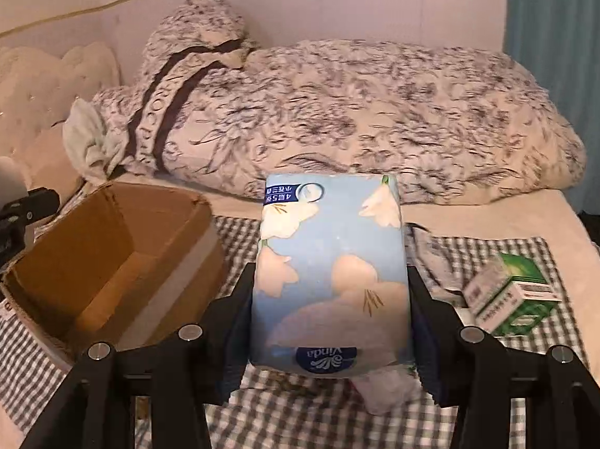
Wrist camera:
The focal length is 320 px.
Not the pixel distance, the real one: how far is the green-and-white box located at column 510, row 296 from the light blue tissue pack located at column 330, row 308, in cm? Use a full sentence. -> The actual distance between the green-and-white box located at column 510, row 296 and the light blue tissue pack located at column 330, row 308 is close to 31.2 cm.
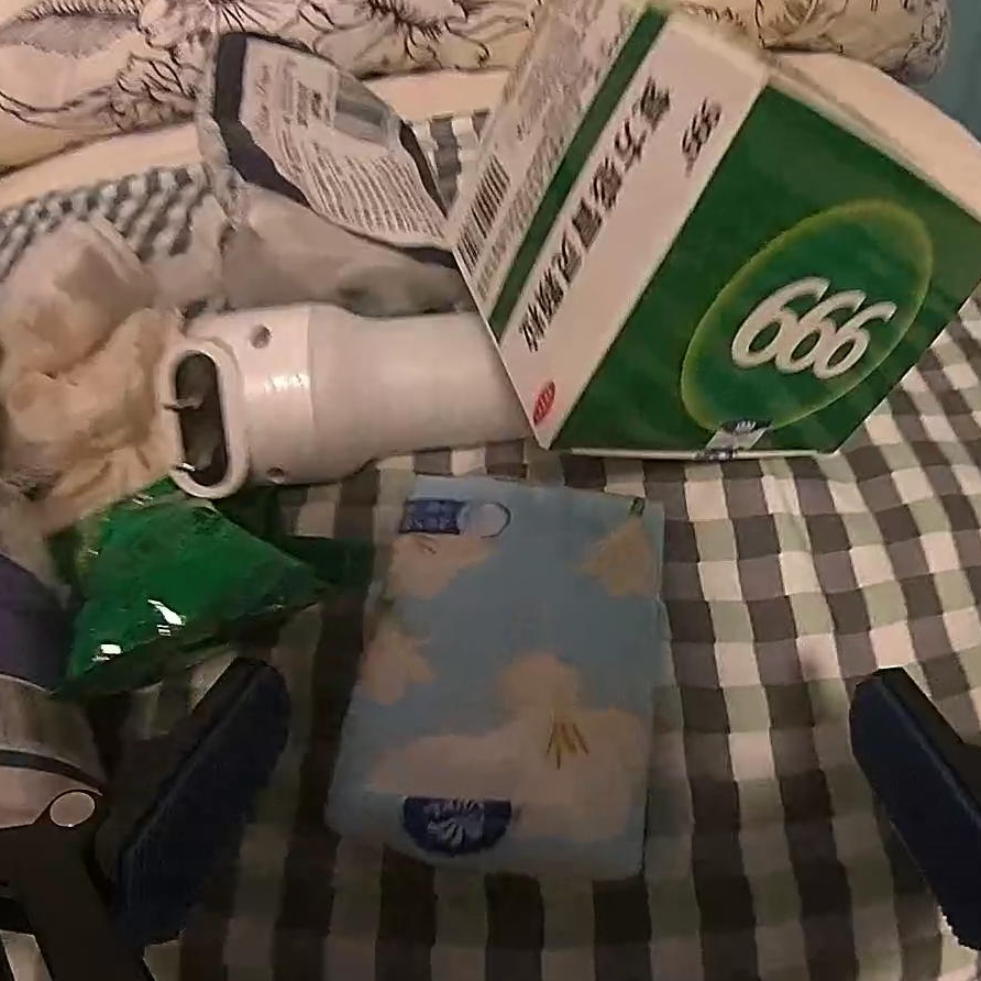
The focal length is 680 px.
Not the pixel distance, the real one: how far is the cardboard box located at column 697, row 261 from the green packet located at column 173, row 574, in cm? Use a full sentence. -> The actual distance between the cardboard box located at column 697, row 261 and the green packet located at column 173, row 574 is close to 11.1 cm.
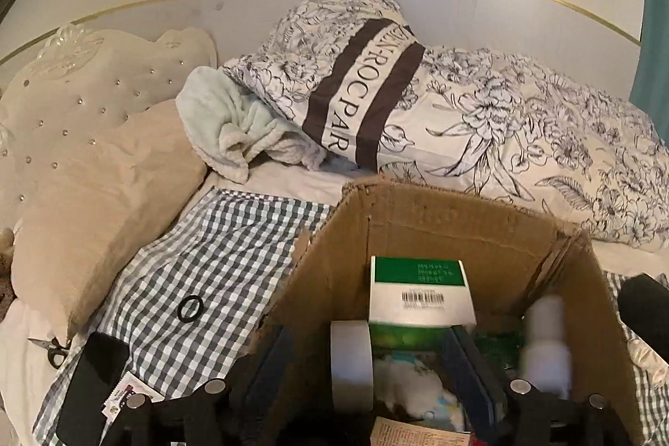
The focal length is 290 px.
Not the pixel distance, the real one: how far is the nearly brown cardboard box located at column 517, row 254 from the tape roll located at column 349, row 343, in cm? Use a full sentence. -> The actual distance between the nearly brown cardboard box located at column 517, row 254 and the tape roll located at column 349, row 343 is close to 18.1 cm.
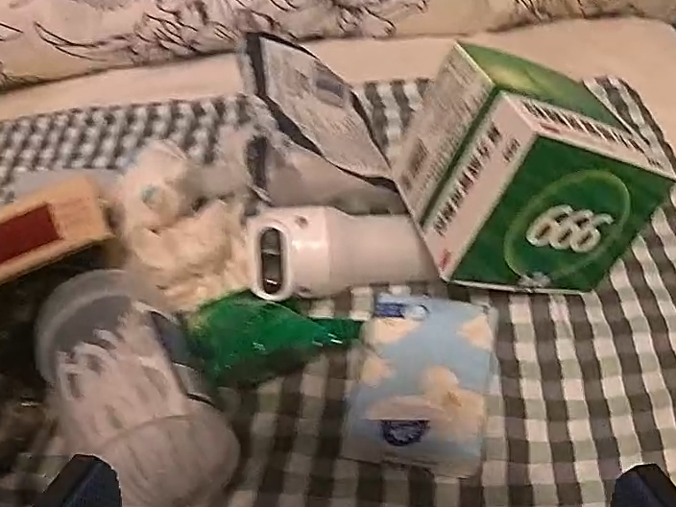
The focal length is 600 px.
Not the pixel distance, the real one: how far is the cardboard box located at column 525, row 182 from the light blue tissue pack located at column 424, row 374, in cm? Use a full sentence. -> The actual distance between the cardboard box located at column 525, row 182 and the light blue tissue pack located at column 424, row 374 is close to 8.3 cm.
